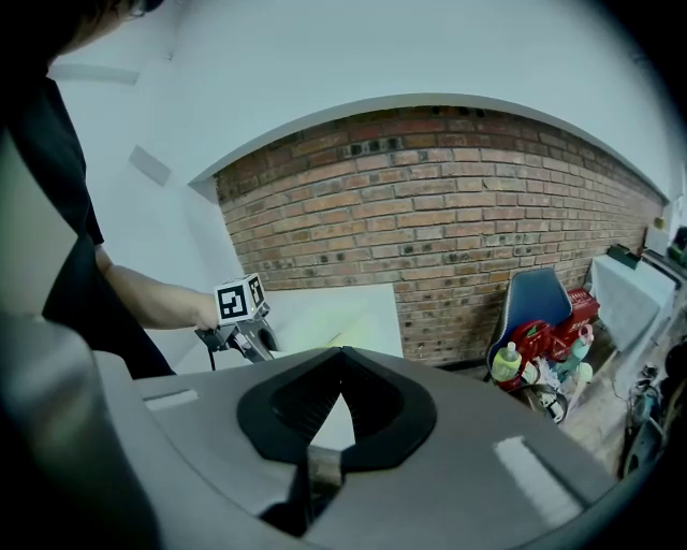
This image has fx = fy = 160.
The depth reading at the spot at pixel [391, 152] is 498 millimetres.
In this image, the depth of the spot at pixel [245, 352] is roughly 256 millimetres.
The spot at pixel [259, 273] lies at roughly 830 millimetres from the camera.
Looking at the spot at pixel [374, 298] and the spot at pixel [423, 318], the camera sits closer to the spot at pixel [374, 298].
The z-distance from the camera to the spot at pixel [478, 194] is 491 millimetres.
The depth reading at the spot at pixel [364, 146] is 506 millimetres.
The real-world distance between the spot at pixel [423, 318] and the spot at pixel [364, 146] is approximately 823 millimetres.
